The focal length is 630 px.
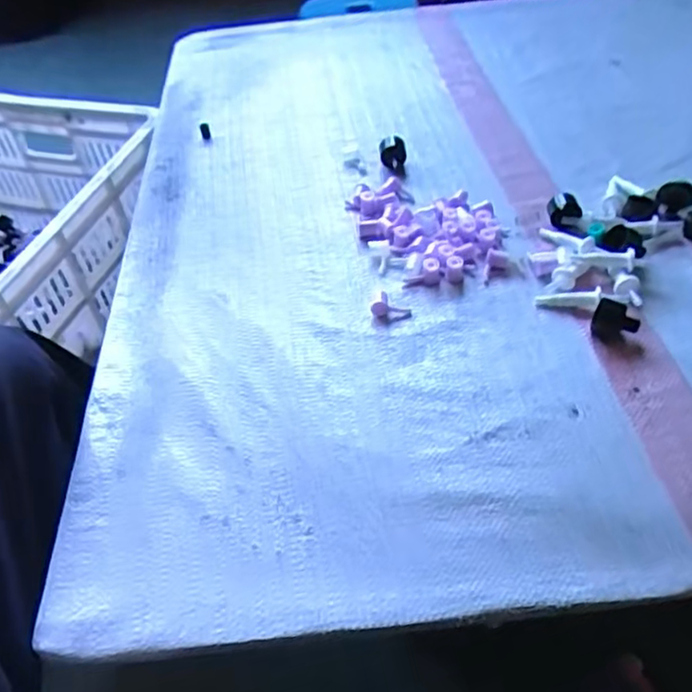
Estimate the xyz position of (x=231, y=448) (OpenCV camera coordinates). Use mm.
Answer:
(-90, 80, 498)

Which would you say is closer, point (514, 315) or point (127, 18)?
point (514, 315)

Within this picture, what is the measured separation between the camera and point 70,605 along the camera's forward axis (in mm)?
425

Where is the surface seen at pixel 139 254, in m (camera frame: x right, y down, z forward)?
(-0.217, -0.097, 0.669)

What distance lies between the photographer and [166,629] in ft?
1.346

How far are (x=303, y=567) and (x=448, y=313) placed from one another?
263 mm

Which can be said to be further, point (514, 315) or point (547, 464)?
point (514, 315)

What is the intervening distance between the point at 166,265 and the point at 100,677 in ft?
1.680

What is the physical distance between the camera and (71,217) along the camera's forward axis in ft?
2.485

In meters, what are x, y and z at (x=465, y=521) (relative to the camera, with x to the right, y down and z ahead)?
(0.083, 0.122, 0.442)

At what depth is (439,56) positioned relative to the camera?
2.973 ft

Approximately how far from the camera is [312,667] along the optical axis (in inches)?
31.91

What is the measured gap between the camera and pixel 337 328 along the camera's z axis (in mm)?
577

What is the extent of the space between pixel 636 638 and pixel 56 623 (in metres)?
0.676

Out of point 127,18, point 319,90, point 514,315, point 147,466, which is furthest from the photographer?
point 127,18

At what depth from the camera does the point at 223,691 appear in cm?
79.8

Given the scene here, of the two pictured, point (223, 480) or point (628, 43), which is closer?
point (223, 480)

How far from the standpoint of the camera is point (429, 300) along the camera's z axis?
59.2cm

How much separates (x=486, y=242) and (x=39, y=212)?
2.767ft

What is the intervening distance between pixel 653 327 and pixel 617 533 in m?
0.199

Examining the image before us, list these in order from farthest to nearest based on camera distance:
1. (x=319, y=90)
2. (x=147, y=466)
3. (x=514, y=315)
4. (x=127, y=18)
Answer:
(x=127, y=18) > (x=319, y=90) > (x=514, y=315) > (x=147, y=466)

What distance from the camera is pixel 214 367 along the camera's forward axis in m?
0.555

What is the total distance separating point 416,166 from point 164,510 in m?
0.476
